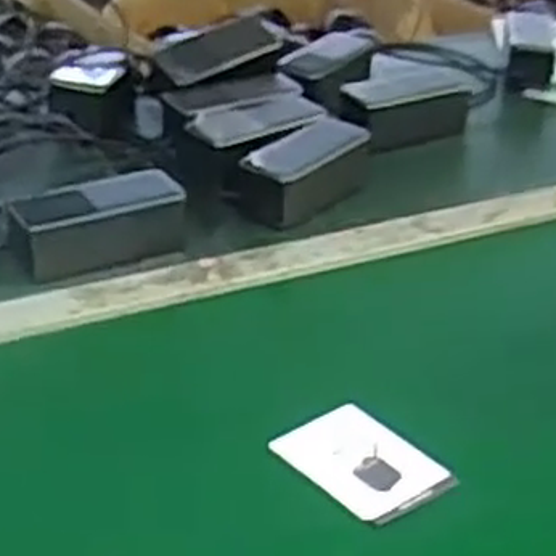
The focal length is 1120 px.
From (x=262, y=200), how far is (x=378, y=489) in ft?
1.101

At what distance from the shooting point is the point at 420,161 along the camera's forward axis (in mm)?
1063

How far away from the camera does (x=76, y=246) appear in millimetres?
829

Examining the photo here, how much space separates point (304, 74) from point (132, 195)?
1.020 feet

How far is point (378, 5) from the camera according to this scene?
2279mm

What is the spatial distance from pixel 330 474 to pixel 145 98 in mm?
571

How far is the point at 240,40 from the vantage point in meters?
1.083

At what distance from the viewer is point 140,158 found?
3.230 ft

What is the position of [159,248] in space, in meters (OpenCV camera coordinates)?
(-0.089, -0.022, 0.851)

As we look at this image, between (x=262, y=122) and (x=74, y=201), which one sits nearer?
(x=74, y=201)

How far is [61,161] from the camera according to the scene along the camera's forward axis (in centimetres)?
103.5

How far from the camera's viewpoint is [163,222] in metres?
0.853

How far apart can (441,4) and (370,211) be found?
1301mm

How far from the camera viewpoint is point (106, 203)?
2.782 ft

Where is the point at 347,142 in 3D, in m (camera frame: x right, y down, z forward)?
(0.060, -0.115, 0.955)

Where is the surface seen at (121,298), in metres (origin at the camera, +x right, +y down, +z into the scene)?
(-0.114, 0.015, 0.817)

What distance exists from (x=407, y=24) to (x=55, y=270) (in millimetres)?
1557

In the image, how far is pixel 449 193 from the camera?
42.76 inches

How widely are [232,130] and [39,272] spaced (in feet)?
0.762
